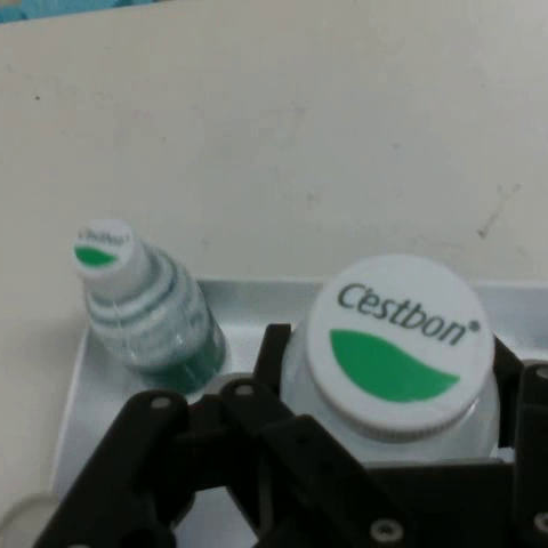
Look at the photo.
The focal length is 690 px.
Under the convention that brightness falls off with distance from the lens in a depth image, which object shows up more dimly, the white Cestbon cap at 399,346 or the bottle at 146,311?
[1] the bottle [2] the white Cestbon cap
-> [1]
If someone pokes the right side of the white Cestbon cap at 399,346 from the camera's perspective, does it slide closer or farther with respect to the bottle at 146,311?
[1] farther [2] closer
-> [2]
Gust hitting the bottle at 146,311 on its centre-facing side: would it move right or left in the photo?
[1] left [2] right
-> [1]
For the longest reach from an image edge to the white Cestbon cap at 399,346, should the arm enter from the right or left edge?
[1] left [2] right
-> [1]
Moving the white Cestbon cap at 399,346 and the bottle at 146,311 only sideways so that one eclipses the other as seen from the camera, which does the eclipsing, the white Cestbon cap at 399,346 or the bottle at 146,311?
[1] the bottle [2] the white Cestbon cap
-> [2]
